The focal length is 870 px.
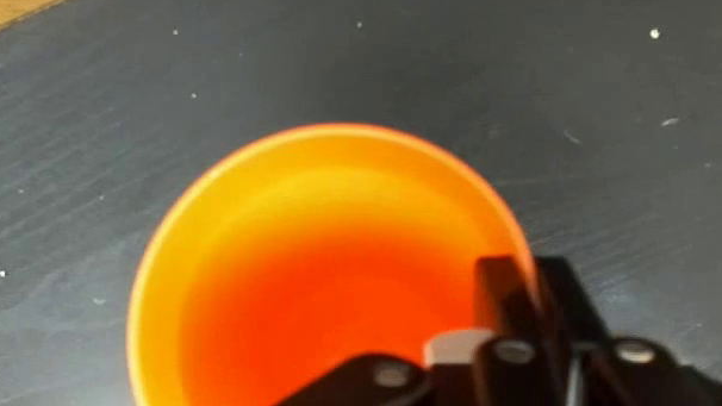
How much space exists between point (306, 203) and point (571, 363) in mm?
76

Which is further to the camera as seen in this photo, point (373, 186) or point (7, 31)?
point (7, 31)

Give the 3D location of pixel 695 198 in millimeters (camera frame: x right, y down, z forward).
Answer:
(101, -1, 265)

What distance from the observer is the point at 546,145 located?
266mm

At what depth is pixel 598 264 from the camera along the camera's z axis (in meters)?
0.264

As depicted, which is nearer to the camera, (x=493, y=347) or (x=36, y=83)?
(x=493, y=347)

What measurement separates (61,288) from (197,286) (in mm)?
100

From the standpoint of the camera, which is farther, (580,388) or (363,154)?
(363,154)

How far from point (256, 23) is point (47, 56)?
0.064m

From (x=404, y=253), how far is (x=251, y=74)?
9.1 centimetres

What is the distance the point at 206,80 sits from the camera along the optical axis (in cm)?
26.7

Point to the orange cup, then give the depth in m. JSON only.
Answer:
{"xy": [318, 273], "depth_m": 0.205}

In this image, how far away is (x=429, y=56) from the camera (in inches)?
10.55

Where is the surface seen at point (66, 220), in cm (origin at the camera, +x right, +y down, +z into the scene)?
(-8.9, 0.6, 26.4)

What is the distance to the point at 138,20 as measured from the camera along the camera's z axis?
268 mm

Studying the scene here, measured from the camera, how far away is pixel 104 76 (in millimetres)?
267

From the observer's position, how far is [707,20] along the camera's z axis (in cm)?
26.9

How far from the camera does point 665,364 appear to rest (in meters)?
0.125
